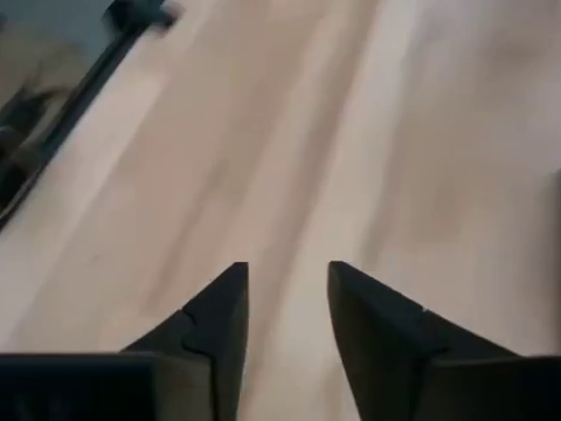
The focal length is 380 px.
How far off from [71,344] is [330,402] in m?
0.150

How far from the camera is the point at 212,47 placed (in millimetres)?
318

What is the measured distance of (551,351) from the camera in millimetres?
233

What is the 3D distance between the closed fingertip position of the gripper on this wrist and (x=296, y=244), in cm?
13.8

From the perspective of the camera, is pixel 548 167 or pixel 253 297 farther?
pixel 548 167

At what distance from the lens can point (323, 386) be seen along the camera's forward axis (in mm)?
212

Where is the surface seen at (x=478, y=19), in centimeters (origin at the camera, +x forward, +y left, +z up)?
(36.0, -18.1, 17.5)

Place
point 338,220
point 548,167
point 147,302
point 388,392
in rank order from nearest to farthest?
point 388,392, point 147,302, point 338,220, point 548,167

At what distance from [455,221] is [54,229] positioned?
0.880 ft

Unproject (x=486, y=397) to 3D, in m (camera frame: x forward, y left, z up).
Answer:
(0.045, -0.023, -0.021)

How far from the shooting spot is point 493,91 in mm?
321

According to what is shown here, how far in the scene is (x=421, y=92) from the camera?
314 mm

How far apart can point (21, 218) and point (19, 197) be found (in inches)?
0.56

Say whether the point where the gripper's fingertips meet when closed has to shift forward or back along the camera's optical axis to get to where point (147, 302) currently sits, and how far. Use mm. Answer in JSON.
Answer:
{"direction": "forward", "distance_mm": 113}

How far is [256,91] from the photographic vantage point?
0.301 meters

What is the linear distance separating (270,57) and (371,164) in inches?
4.96

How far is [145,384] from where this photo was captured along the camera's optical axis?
0.033 meters

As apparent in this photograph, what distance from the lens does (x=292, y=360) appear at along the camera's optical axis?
21.6 centimetres

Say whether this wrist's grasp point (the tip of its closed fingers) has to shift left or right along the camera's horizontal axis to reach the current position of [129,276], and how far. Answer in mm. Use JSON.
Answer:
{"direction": "left", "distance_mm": 96}

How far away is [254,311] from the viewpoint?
0.741 feet

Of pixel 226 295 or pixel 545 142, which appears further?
pixel 545 142

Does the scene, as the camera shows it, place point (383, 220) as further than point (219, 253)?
Yes

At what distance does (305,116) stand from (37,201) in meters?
0.202

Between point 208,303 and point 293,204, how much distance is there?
0.187 metres

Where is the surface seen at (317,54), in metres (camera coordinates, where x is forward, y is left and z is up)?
(0.324, -0.030, 0.132)

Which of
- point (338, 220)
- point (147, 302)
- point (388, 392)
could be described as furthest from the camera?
point (338, 220)

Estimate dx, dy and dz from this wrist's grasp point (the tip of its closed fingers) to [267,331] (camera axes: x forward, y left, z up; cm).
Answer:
(11.2, 1.0, -5.2)
